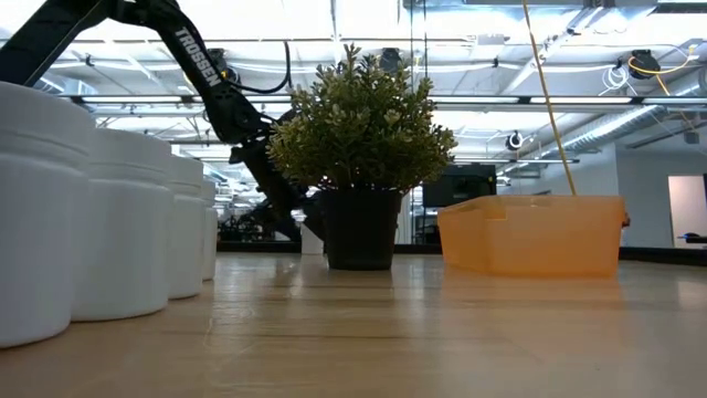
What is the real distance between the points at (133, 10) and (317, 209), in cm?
40.1
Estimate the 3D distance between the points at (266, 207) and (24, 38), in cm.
39.2
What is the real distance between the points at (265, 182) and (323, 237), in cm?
13.6
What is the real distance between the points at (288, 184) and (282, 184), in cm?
1.2
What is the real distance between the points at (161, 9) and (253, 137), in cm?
22.3
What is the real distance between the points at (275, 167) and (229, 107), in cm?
11.5
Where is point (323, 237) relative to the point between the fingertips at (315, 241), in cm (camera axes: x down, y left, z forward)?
-1.3, -1.8, -4.6
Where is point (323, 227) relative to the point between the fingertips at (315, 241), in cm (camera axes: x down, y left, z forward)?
-3.1, -1.9, -5.0
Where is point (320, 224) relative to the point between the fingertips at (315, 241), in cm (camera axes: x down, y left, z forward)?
-3.5, -1.5, -5.3
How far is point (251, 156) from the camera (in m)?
0.577
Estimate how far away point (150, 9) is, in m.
0.499
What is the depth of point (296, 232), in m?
0.697
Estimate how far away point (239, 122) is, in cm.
54.9
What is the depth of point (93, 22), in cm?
49.4
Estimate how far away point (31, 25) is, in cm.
42.4
